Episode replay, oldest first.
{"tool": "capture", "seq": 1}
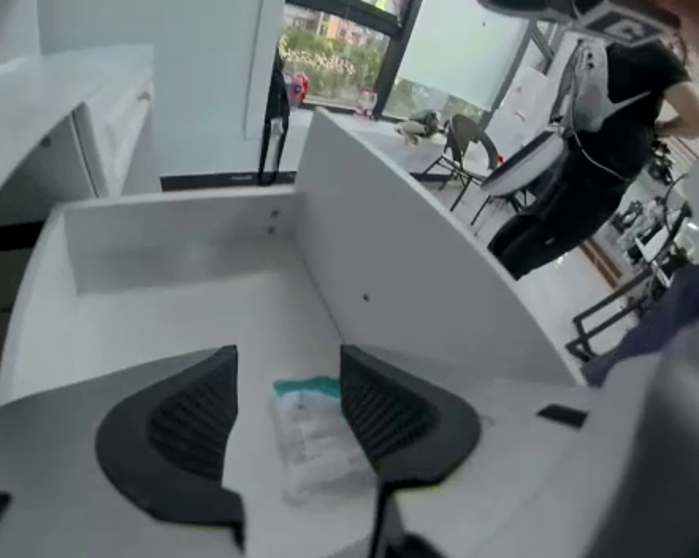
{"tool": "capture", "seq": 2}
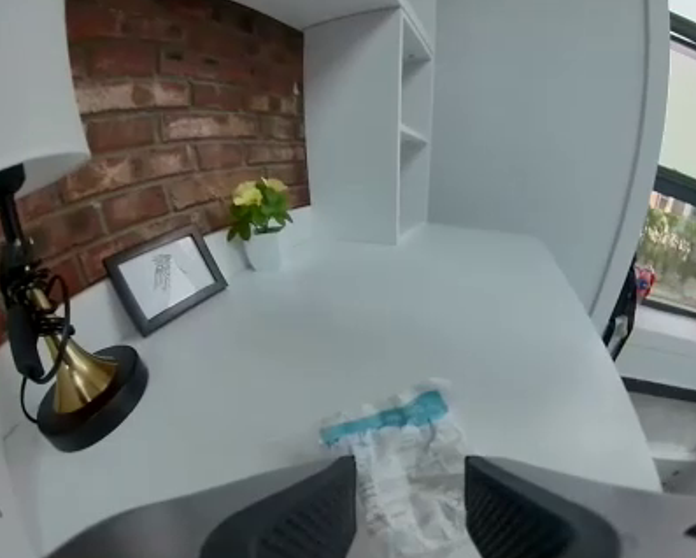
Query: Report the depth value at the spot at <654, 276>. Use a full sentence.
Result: The camera sees the spot at <654, 276> at a depth of 84.3 cm.
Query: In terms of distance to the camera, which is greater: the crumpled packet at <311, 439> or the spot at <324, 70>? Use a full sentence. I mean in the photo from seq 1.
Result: Of the two, the crumpled packet at <311, 439> and the spot at <324, 70>, the farther is the spot at <324, 70>.
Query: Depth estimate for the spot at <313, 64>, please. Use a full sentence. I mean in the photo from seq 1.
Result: The spot at <313, 64> is at a depth of 111.4 cm.
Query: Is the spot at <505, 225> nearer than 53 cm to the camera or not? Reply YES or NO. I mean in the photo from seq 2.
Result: NO
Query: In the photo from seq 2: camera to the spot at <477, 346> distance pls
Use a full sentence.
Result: From where the picture was taken, the spot at <477, 346> is about 25.0 cm away.
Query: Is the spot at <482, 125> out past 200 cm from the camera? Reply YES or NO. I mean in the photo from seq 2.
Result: NO
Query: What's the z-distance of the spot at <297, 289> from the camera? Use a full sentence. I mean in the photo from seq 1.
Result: The spot at <297, 289> has a depth from the camera of 28.9 cm.
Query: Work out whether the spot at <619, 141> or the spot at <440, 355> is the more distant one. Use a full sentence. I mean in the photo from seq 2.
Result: Of the spot at <619, 141> and the spot at <440, 355>, the more distant from the viewpoint is the spot at <619, 141>.
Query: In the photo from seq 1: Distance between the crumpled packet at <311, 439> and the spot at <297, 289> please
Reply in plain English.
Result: Straight-line distance, the crumpled packet at <311, 439> to the spot at <297, 289>: 16.2 cm.
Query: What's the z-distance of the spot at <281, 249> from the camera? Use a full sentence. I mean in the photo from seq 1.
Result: Relative to the camera, the spot at <281, 249> sits at a depth of 31.1 cm.
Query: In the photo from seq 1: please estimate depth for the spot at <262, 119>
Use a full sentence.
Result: The z-distance from the camera to the spot at <262, 119> is 95.3 cm.
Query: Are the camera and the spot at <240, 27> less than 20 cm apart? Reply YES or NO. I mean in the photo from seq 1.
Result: NO
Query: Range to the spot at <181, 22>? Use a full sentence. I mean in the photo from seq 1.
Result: The spot at <181, 22> appears at a camera distance of 41.6 cm.
